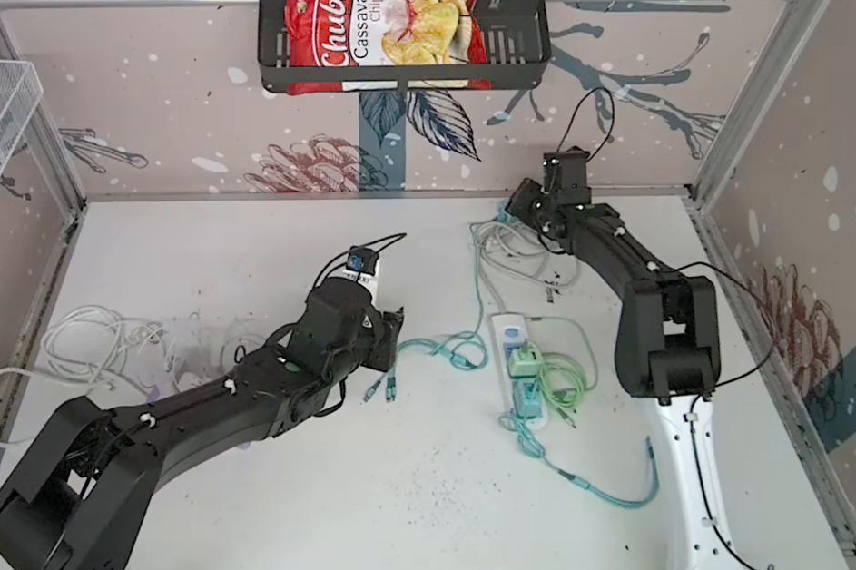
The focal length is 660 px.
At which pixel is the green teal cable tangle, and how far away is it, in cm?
(469, 341), 103.6 cm
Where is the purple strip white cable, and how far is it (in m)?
(117, 353), 1.018 m
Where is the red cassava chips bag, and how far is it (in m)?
(339, 12), 0.905 m
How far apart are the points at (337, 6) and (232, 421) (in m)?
0.586
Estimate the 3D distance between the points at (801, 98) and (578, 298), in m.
0.452
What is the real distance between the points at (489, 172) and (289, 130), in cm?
39.2
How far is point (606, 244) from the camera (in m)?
0.826
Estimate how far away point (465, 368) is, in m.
1.003
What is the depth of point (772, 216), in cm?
111.8
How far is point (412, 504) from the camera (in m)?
0.870
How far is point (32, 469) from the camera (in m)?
0.472
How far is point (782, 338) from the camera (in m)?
1.065
